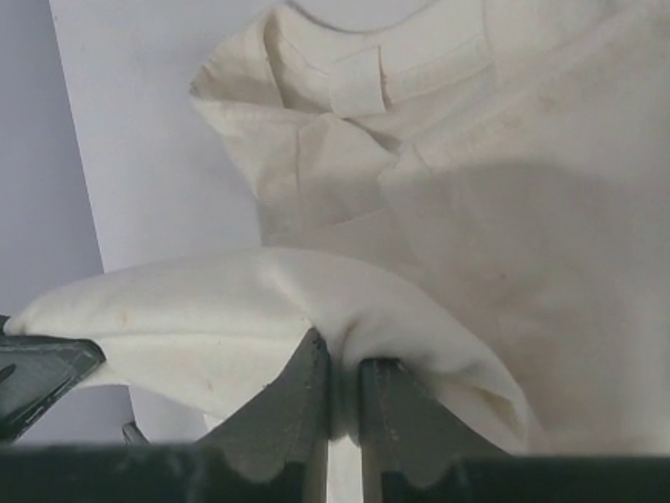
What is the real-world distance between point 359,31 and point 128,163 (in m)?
0.376

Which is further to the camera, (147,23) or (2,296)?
(2,296)

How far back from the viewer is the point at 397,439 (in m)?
0.078

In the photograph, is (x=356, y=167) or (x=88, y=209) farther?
(x=88, y=209)

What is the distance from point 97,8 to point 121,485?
1.938 ft

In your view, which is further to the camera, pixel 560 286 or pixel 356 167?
pixel 356 167

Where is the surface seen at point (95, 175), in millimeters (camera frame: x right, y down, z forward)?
(-271, -86, 686)

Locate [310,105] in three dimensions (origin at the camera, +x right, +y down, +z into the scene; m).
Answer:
(-0.012, -0.074, 0.305)

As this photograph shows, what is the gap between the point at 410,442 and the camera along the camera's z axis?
7.7 centimetres

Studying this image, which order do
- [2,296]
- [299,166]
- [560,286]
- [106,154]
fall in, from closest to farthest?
[560,286]
[299,166]
[106,154]
[2,296]

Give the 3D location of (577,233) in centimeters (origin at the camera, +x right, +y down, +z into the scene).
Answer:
(7.8, -0.6, 19.0)

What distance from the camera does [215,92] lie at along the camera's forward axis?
0.358m

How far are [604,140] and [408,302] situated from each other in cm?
9.1

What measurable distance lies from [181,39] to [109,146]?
0.240 metres

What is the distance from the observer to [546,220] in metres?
0.197

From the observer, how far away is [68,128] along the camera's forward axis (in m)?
0.778

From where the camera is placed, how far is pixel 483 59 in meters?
0.212

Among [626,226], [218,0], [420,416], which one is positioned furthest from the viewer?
[218,0]

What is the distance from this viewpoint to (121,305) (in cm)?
24.1

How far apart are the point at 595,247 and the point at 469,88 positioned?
0.254 feet

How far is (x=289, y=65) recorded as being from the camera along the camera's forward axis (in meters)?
0.308

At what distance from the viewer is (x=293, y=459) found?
6.9 cm

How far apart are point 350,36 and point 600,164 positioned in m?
0.131
